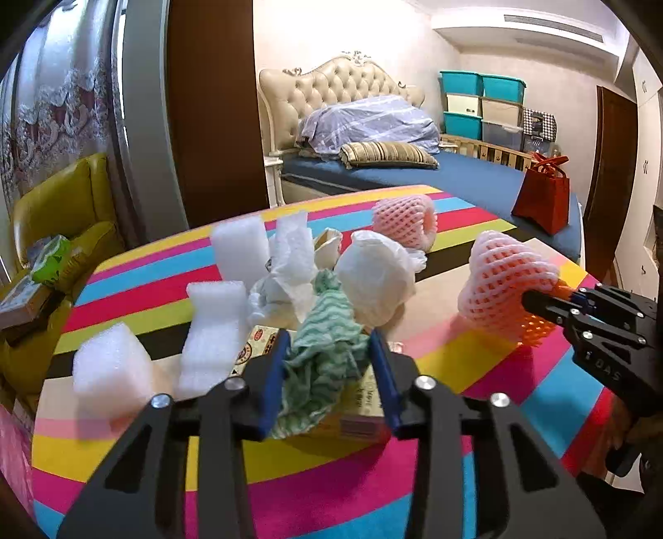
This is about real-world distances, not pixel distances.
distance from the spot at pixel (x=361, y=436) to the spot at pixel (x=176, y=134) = 0.755 m.
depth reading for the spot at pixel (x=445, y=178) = 1.162 m.
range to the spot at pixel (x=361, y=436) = 0.126 m.
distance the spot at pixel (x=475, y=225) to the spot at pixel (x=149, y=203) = 1.598 m.
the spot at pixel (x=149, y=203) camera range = 1.204 m.
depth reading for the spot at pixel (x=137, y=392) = 0.137 m.
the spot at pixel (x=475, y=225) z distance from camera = 0.381 m.
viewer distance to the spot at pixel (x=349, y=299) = 0.199 m.
